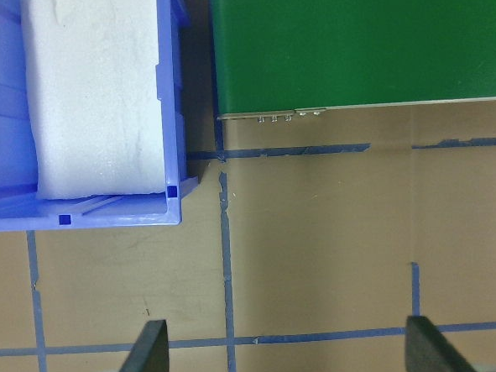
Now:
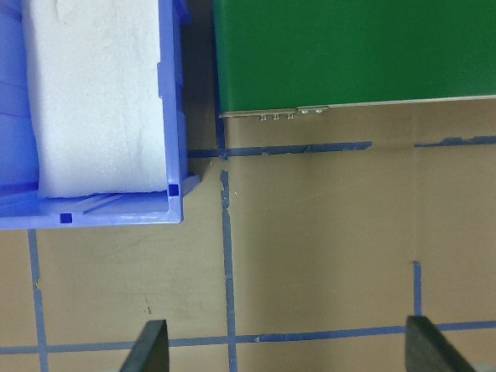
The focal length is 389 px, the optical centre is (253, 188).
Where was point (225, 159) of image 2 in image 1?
[223, 160]
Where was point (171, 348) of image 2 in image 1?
[171, 350]
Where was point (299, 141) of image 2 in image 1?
[297, 143]
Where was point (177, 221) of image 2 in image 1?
[176, 222]
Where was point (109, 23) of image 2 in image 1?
[108, 26]
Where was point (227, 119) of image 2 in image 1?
[225, 121]
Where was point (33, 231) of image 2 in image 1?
[32, 232]
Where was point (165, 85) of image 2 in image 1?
[164, 87]
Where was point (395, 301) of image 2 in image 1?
[394, 302]
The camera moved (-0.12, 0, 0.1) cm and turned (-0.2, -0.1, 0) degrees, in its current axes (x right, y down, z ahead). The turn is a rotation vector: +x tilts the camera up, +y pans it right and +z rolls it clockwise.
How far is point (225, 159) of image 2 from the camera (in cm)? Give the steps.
Same point in image 1: (223, 160)
Lens distortion: small
Without the rotation = (223, 160) rotated by (0.2, 0.1, 0) degrees = (224, 159)
Shift in x = 224 - 225 = -1 px, too small to triangulate
Estimated depth: about 47.4 cm
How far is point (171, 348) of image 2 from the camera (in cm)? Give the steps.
Same point in image 1: (171, 350)
Lens distortion: small
Without the rotation = (171, 350) rotated by (0.2, 0.1, 0) degrees = (172, 348)
Shift in x = 172 - 171 = 1 px, too small to triangulate
Estimated depth: about 49.5 cm
